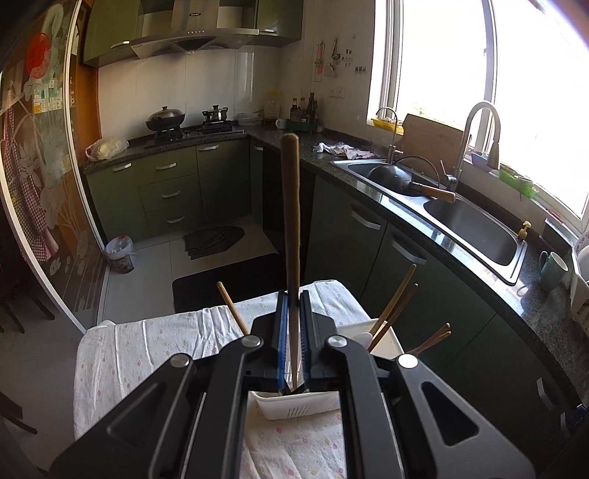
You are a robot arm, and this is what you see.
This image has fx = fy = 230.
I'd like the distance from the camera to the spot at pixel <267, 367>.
roughly 7.2 centimetres
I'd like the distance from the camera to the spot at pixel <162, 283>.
roughly 135.7 centimetres
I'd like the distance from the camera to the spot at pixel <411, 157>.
roughly 94.3 centimetres
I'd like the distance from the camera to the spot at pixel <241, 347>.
roughly 7.7 centimetres
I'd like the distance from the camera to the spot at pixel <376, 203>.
roughly 64.0 centimetres
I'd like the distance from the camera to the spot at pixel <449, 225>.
roughly 77.5 centimetres
